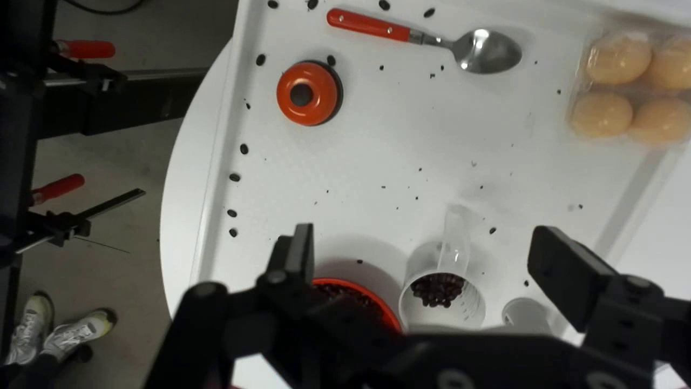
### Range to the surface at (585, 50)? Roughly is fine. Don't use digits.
fifteen inches

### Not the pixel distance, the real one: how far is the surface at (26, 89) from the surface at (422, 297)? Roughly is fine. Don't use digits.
eighteen inches

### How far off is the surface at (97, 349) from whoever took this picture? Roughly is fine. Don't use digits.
sixty-four inches

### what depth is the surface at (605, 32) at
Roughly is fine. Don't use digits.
fifteen inches

